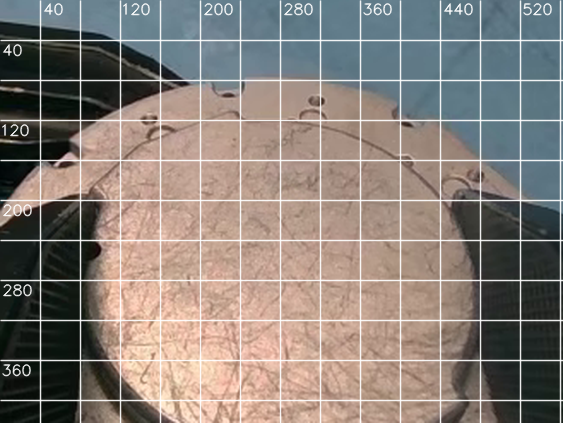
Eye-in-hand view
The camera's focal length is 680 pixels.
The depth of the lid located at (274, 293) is 9.3 centimeters.
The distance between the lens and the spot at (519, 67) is 19.0 centimeters.
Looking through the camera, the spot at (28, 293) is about 7.4 centimeters away.
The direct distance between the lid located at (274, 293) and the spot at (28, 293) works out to 3.3 centimeters.
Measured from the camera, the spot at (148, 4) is 19.4 centimeters away.
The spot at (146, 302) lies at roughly 9.1 centimeters from the camera.
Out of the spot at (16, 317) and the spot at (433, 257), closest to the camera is the spot at (16, 317).
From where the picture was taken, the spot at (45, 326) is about 7.8 centimeters away.
